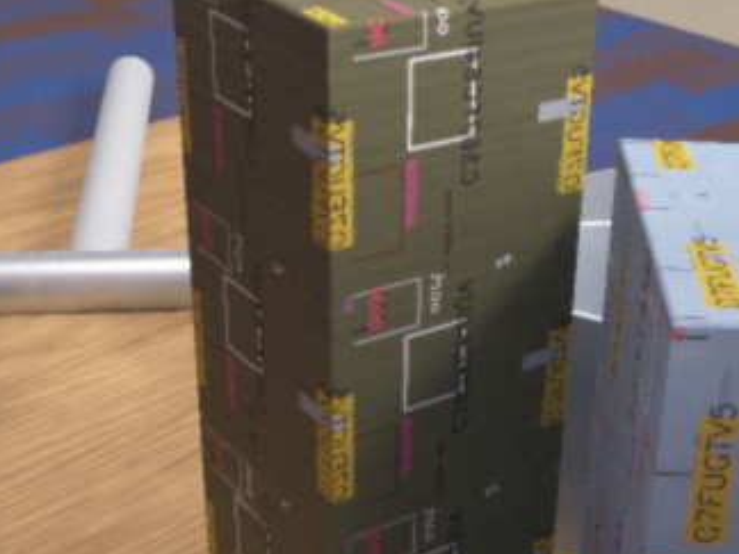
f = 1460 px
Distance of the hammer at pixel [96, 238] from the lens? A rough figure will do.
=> 0.64 meters.
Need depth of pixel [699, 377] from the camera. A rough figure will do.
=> 0.29 meters.
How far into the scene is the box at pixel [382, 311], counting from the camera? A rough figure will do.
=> 0.34 meters.
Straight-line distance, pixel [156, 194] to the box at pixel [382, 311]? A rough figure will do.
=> 0.43 meters.
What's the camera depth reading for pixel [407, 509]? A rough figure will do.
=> 0.37 meters.
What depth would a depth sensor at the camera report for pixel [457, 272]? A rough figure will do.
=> 0.35 meters.
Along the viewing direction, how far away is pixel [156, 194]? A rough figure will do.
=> 0.75 meters.
